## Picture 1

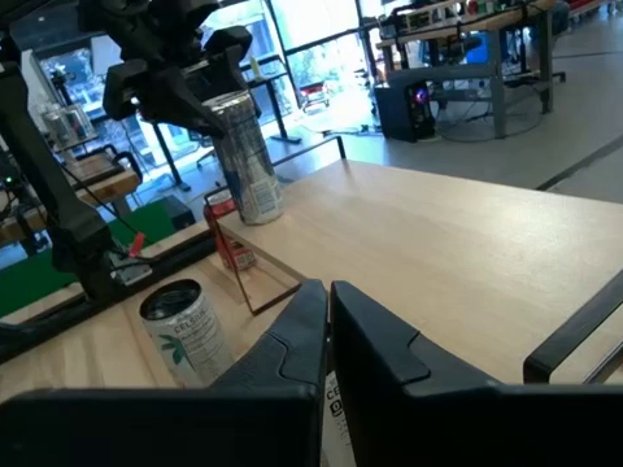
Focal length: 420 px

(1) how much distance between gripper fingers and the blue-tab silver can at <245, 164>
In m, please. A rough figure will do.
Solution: I'd put it at 0.33 meters.
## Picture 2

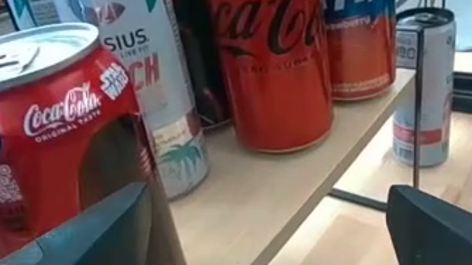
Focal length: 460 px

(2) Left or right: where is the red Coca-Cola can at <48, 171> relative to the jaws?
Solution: I'd say left.
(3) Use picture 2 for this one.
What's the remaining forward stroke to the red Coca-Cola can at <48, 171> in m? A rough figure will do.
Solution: 0.02 meters or so.
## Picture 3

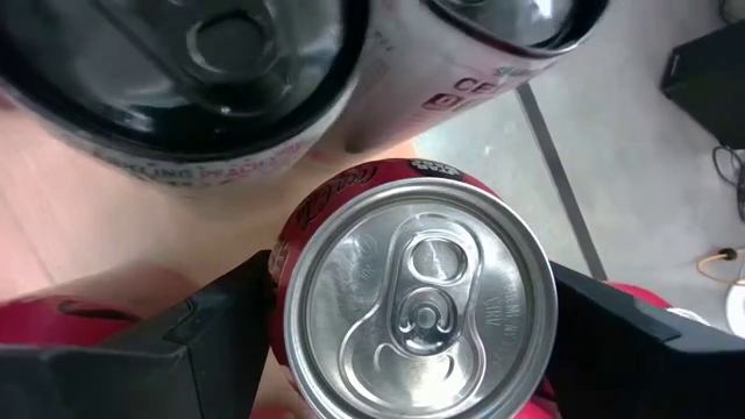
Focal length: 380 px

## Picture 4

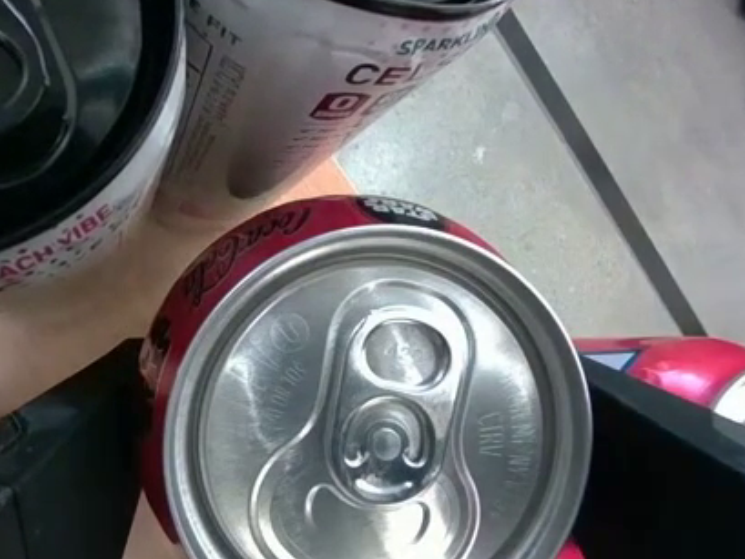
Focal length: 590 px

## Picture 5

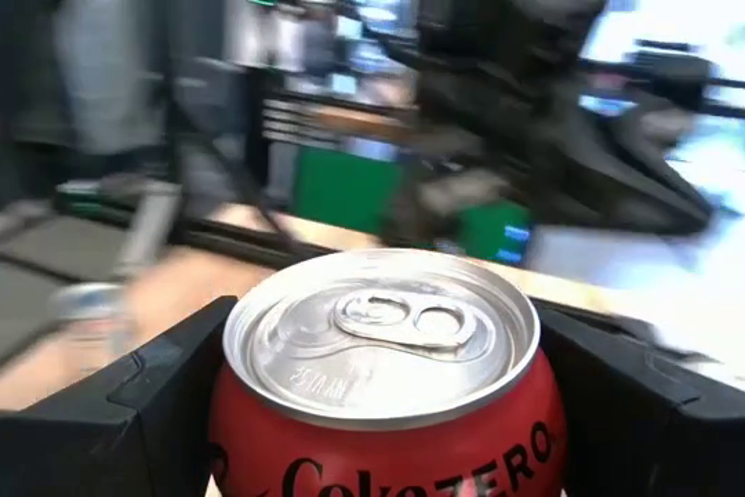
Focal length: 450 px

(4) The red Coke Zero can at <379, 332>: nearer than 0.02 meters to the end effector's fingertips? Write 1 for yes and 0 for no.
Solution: 0
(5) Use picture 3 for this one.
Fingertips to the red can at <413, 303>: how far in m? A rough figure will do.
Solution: 0.04 meters.
